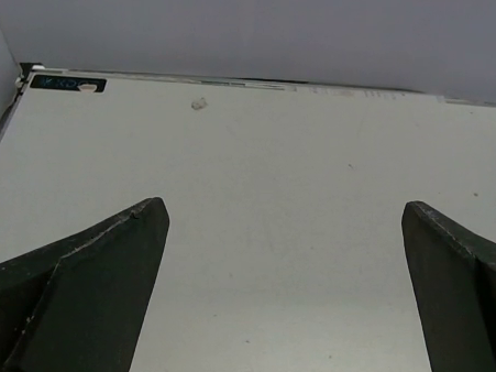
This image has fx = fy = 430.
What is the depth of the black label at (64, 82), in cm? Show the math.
Actual size ≈ 11.1 cm
Opposite edges: (32, 80), (104, 86)
Size in pixels = sqrt((104 - 32)^2 + (86 - 80)^2) = 72 px
Distance = focal length * actual size / size in pixels = 430 * 11.1 / 72 = 66.3 cm
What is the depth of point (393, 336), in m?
0.51
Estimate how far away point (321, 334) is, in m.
0.50
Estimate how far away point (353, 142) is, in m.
0.72
